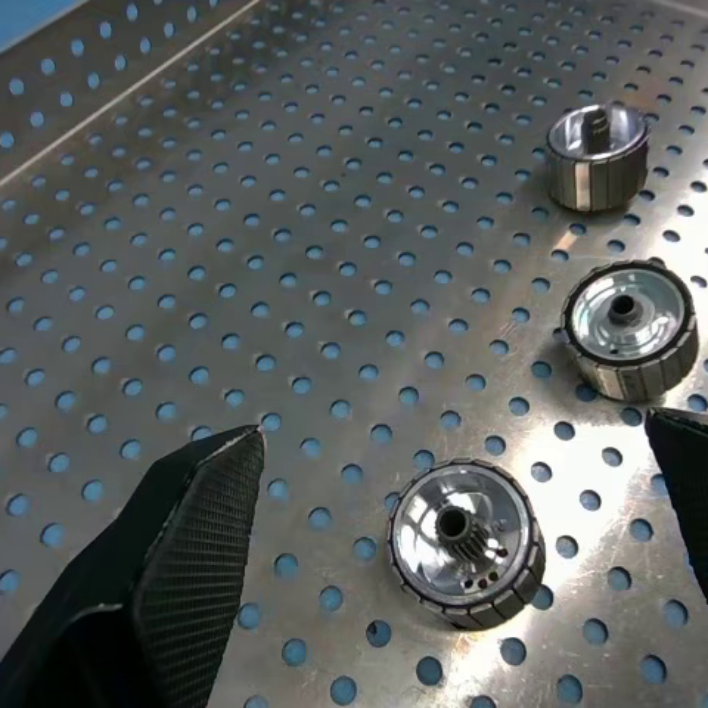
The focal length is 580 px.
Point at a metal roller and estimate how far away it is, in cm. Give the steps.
Location: (627, 320)
Opposite edges: (606, 265), (661, 393)
Size in the image = √((661 − 606)² + (393 − 265)²) = 139 px
Real size ≈ 4.3 cm
Depth = focal length × real size ÷ size in the image = 580 × 4.3 ÷ 139 = 17.9 cm
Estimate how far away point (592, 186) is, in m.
0.22
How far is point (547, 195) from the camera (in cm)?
23.0
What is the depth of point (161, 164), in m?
0.25
